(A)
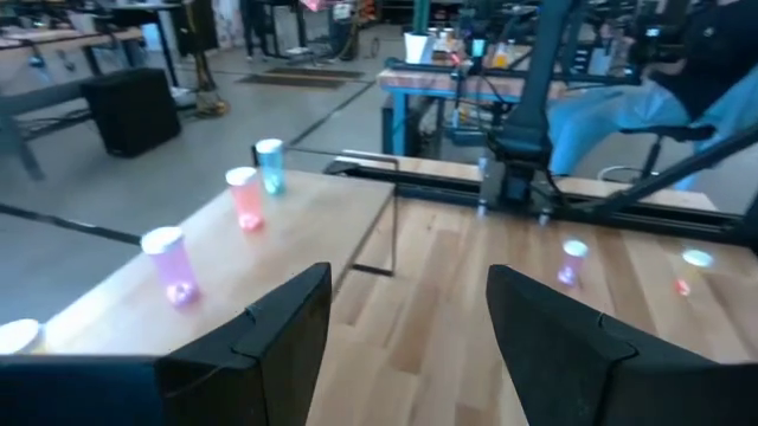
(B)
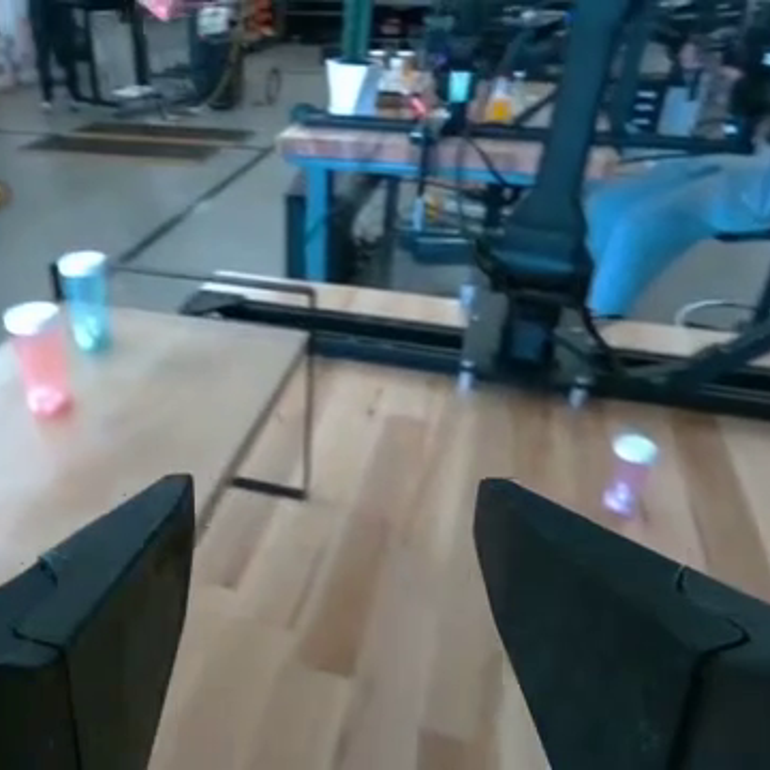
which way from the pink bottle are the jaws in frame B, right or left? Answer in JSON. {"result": "right"}
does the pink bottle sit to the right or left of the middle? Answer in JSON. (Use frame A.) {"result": "left"}
